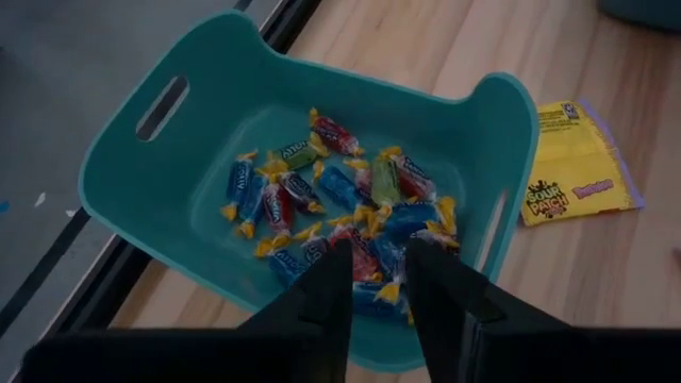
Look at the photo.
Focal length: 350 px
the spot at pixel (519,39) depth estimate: 265mm
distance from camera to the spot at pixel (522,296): 193mm
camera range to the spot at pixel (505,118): 165mm
